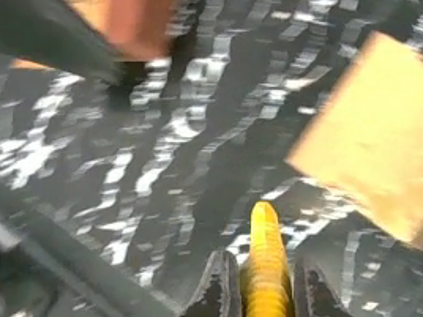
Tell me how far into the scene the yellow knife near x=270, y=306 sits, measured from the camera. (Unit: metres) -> 0.118 metres
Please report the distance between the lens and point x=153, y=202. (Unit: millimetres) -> 549 millimetres
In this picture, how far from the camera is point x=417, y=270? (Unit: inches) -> 17.2 inches
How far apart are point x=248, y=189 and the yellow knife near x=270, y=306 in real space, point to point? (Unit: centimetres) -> 39.4 centimetres
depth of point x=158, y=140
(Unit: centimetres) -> 56.1 centimetres
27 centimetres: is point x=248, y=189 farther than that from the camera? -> Yes
